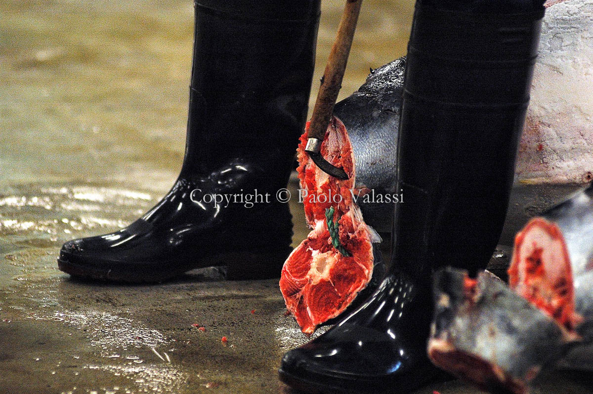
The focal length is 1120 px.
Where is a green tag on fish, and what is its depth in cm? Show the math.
Location: (335, 232)
Edge pixels: (327, 208), (344, 256)
Size in pixels = sqrt((344 - 327)^2 + (256 - 208)^2) = 51 px
True size: about 6.2 cm
Distance = focal length * true size / size in pixels = 1120 * 6.2 / 51 = 136.2 cm
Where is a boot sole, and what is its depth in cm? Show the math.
Location: (166, 271)
Edge pixels: (61, 269), (283, 262)
Size in pixels = sqrt((283 - 61)^2 + (269 - 262)^2) = 222 px
True size: about 29.2 cm
Distance = focal length * true size / size in pixels = 1120 * 29.2 / 222 = 147.3 cm
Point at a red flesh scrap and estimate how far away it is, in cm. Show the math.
Location: (317, 255)
Edge pixels: (312, 332), (337, 118)
Size in pixels = sqrt((337 - 312)^2 + (332 - 118)^2) = 215 px
True size: about 25.9 cm
Distance = focal length * true size / size in pixels = 1120 * 25.9 / 215 = 134.9 cm
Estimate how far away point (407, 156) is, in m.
1.17
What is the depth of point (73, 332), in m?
1.29
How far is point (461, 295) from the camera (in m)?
0.96
